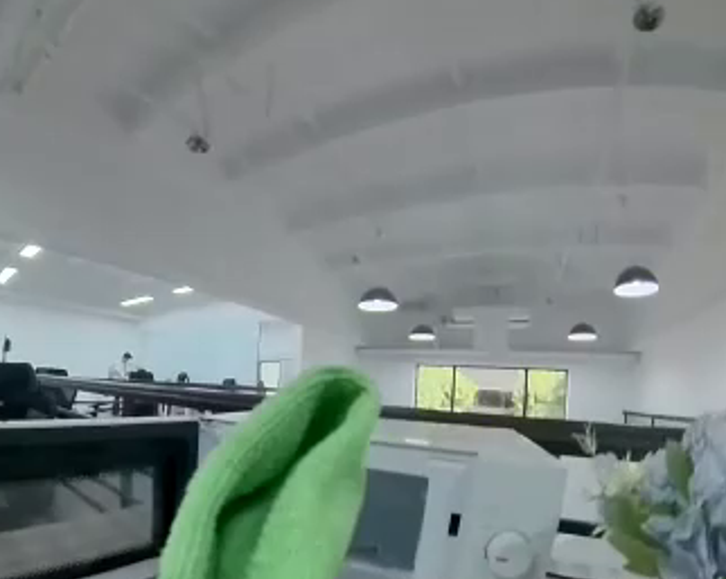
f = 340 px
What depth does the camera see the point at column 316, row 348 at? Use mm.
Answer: 6585
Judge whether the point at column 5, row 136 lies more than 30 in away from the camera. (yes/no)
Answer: Yes
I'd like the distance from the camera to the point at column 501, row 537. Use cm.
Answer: 25.9
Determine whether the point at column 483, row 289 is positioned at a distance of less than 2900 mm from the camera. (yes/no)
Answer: No
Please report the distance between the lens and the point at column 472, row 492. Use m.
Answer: 0.296
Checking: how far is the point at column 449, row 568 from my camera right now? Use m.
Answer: 0.280
